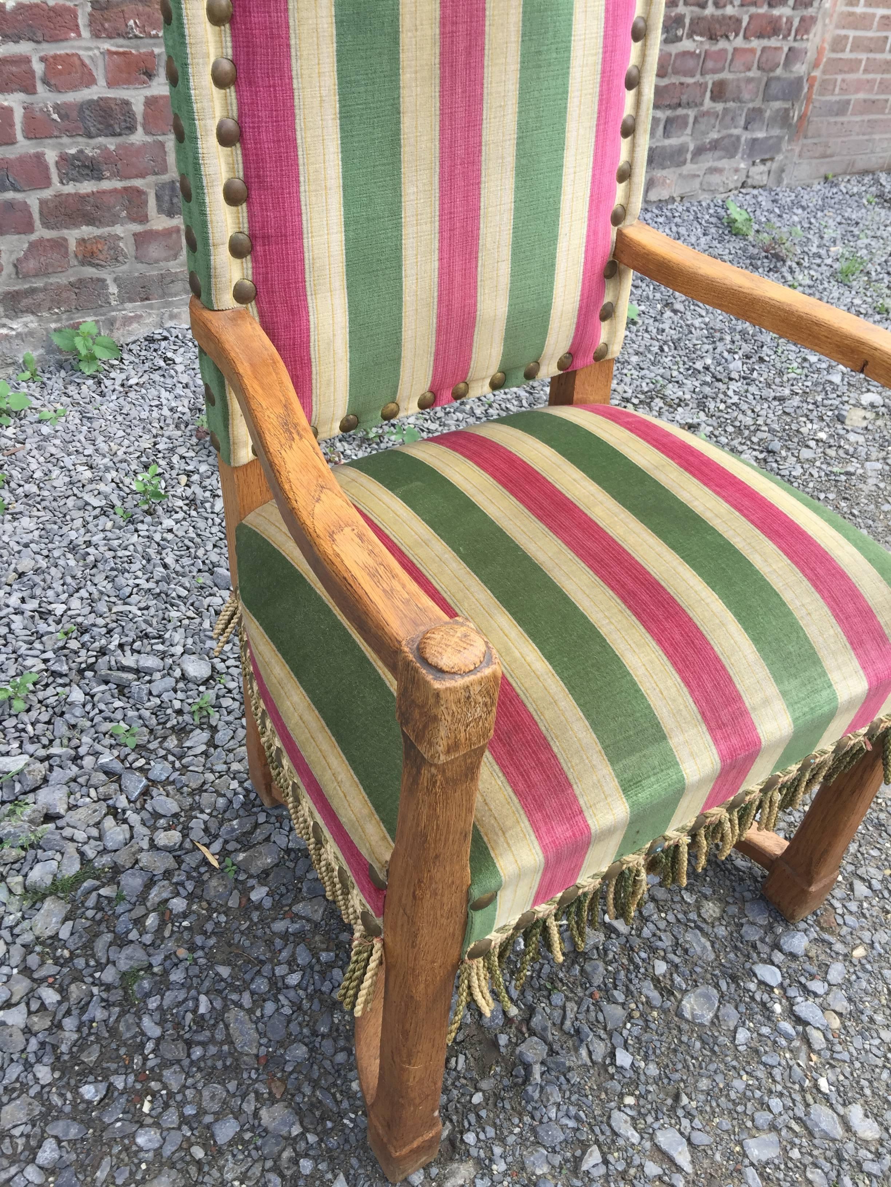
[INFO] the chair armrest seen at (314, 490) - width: 0.06 meters
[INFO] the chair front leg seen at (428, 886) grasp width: 0.07 meters
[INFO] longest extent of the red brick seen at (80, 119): 0.24 meters
